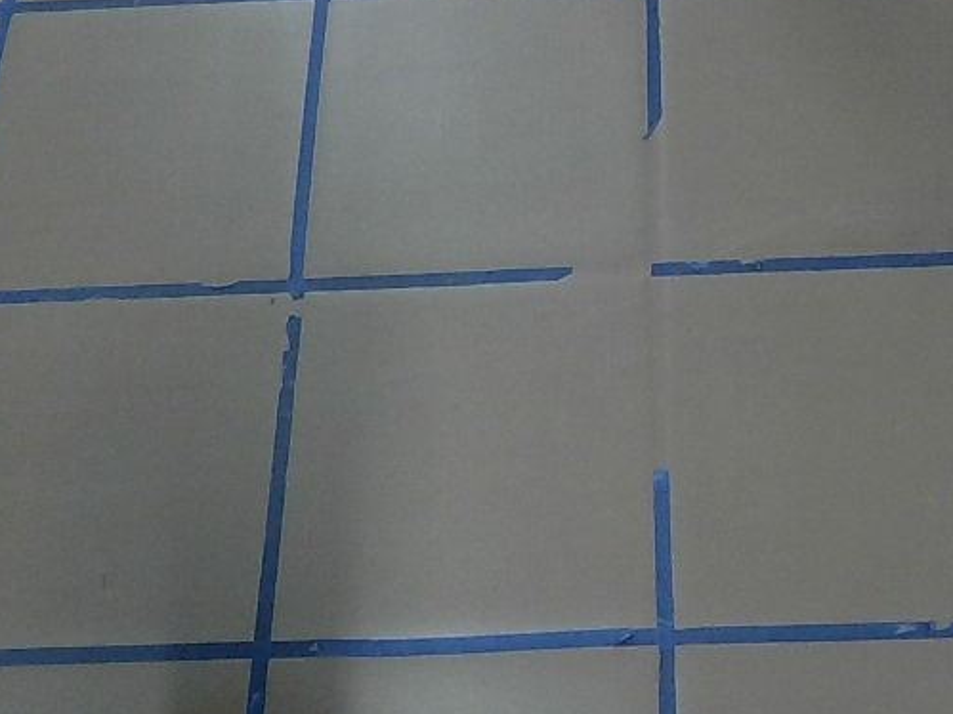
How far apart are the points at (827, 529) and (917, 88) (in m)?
0.322
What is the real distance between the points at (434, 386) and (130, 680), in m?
0.251
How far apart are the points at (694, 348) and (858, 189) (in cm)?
16.0
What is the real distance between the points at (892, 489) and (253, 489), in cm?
39.7
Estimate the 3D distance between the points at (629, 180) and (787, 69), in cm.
14.2
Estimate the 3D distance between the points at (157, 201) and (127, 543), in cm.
24.2
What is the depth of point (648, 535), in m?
0.807
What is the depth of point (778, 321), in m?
0.864
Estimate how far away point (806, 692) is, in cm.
77.1
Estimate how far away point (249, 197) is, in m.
0.923
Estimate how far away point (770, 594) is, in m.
0.796
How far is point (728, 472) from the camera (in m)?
0.827
